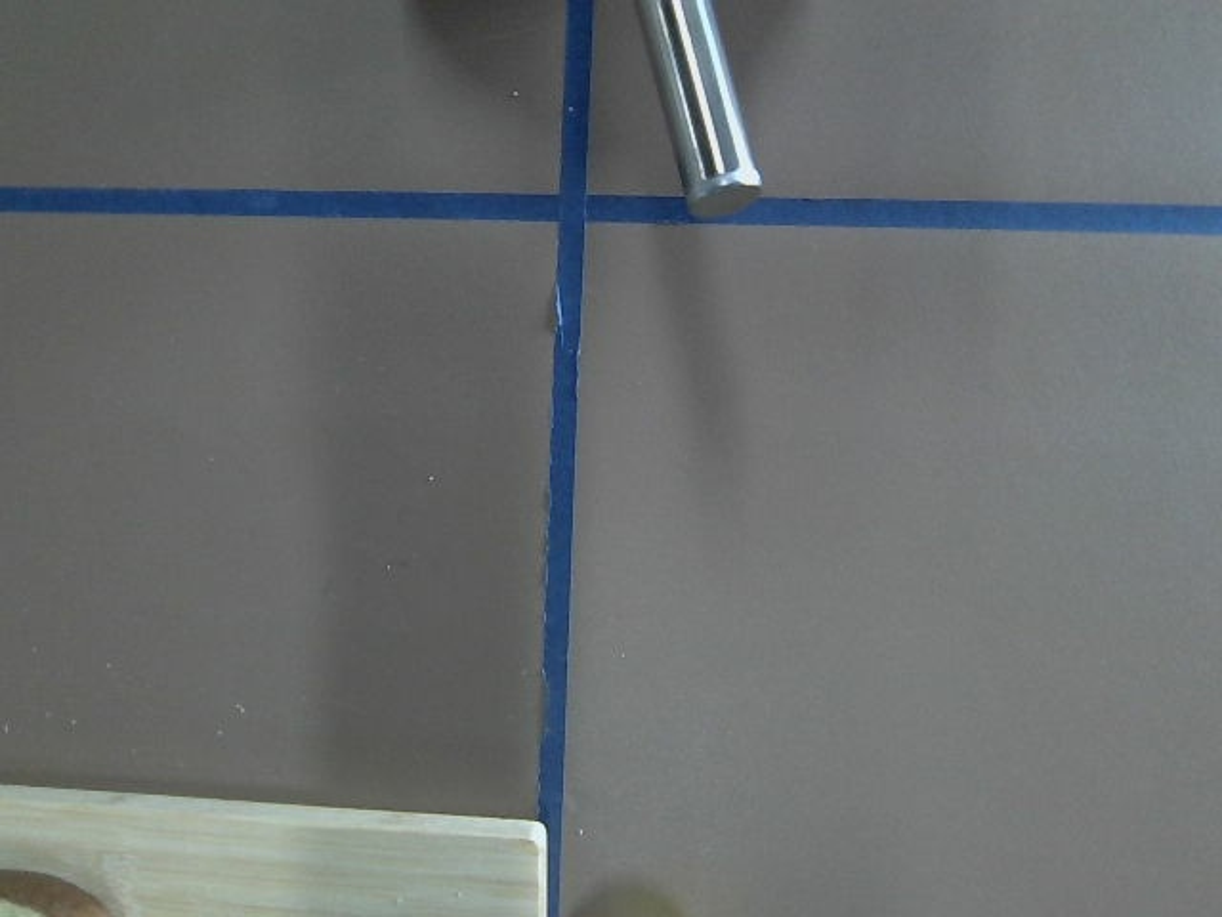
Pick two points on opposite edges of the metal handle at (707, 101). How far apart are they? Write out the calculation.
Actual size ≈ 1.7 cm
Opposite edges: (668, 111), (736, 94)
Apparent size = √((736 - 668)² + (111 - 94)²) = 70 px
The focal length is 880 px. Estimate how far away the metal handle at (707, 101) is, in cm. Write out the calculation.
Distance from the camera = focal length × actual size / apparent size = 880 × 1.7 / 70 = 21.4 cm
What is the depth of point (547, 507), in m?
0.338
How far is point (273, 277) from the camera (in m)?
0.343
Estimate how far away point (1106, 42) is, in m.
0.307
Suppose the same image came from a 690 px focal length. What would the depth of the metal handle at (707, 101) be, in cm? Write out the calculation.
Distance from the camera = focal length × actual size / apparent size = 690 × 1.7 / 70 = 16.8 cm
